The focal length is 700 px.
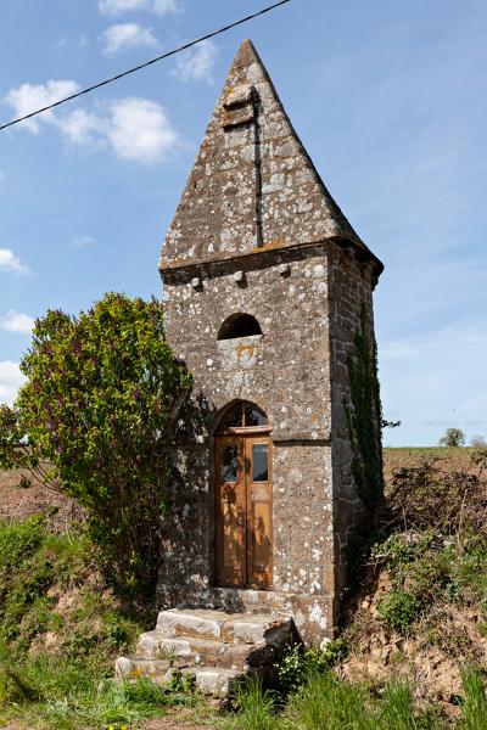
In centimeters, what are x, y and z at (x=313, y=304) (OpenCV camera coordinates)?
(89, -76, 886)

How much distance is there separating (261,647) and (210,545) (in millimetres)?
1863

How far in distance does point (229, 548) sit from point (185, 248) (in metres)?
4.17

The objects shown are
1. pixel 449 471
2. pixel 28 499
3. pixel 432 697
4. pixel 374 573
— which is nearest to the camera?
pixel 432 697

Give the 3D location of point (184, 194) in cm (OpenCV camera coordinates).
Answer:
(-86, -248, 1016)

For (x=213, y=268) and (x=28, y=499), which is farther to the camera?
(x=28, y=499)

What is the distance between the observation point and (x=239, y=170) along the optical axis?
9.70 meters

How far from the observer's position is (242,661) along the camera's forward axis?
7.40m

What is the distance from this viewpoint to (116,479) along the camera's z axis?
9.20m

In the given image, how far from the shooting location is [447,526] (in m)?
8.91

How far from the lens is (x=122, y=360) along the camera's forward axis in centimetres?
921

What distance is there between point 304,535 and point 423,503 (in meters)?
1.80

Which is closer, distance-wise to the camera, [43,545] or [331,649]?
[331,649]

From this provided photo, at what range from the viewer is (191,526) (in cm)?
941

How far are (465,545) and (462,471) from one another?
70.9 inches

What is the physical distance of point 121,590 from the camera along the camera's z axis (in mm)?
10148

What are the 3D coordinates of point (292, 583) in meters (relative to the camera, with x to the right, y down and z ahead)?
(0.60, 2.66, 8.51)

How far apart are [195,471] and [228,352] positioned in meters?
1.68

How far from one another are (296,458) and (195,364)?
6.59ft

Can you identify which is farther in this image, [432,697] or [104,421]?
[104,421]

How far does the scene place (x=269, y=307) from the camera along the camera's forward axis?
361 inches

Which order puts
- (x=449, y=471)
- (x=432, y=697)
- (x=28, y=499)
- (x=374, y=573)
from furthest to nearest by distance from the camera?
(x=28, y=499)
(x=449, y=471)
(x=374, y=573)
(x=432, y=697)

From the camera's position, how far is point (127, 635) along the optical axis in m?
9.47
